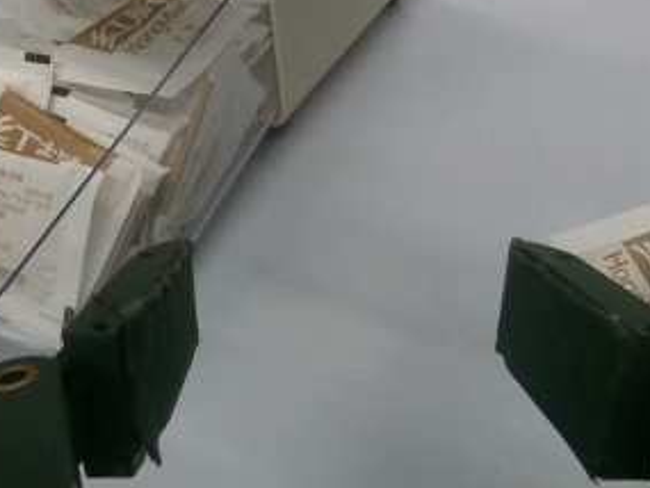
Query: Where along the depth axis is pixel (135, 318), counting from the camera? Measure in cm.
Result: 6.9 centimeters
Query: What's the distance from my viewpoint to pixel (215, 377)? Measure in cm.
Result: 15.4 centimeters
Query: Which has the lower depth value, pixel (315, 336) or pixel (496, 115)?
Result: Pixel (315, 336)
